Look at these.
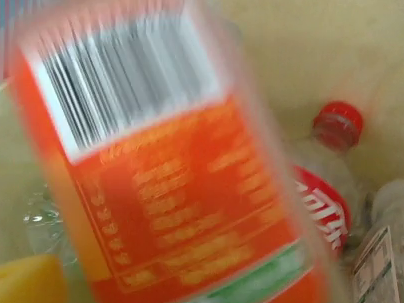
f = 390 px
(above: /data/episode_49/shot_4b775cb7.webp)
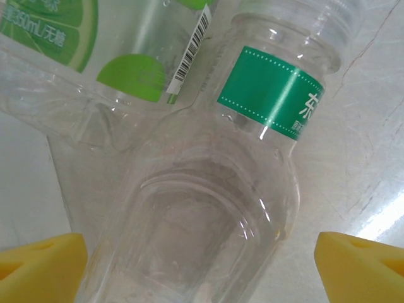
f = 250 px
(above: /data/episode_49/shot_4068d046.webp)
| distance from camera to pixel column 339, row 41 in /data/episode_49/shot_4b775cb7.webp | 21.1 centimeters |
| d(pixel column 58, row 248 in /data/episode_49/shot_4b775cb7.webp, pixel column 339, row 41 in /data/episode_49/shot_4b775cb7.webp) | 18.3 centimeters |
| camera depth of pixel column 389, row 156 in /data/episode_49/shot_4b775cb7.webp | 23.6 centimeters |
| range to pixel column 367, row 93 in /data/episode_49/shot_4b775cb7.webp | 22.2 centimeters |
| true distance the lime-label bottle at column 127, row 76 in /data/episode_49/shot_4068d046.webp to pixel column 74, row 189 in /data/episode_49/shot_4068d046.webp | 9.8 centimeters |
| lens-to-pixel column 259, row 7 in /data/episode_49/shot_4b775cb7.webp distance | 21.4 centimeters |
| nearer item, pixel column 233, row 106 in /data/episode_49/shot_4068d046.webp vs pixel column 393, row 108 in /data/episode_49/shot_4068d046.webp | pixel column 233, row 106 in /data/episode_49/shot_4068d046.webp |
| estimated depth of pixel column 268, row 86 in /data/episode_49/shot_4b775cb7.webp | 25.6 centimeters |
